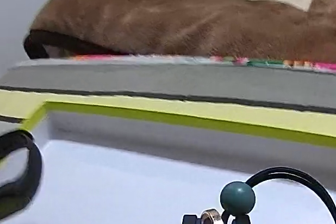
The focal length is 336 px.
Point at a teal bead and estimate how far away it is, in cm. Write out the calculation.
Position in the image: (238, 197)
Edge pixels: (220, 199), (255, 199)
Apparent span = 255 - 220 = 35 px
True span ≈ 1.3 cm
Distance from the camera = focal length × true span / apparent span = 336 × 1.3 / 35 = 12.5 cm
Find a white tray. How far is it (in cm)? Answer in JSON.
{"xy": [128, 180], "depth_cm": 23.5}
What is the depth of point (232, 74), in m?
0.302
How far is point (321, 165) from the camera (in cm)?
20.4
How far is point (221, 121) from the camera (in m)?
0.219
